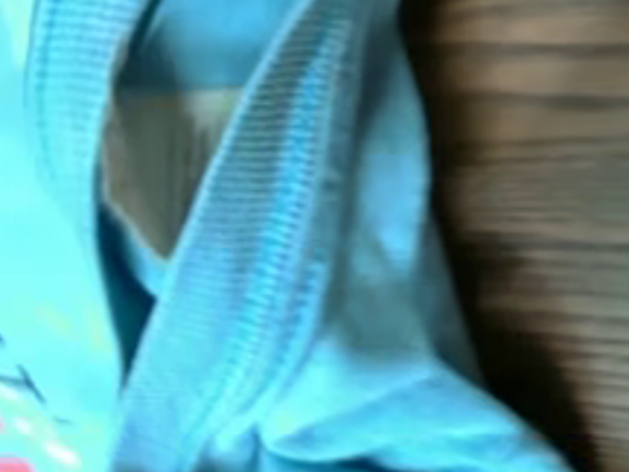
pixel (566, 222) distance from viewpoint: 7.0 in.
pixel (610, 365) depth value: 7.3 in.
less depth (pixel (59, 42) vs pixel (513, 1)): Pixel (59, 42).
direct distance pixel (59, 42)–pixel (400, 298): 2.8 in.
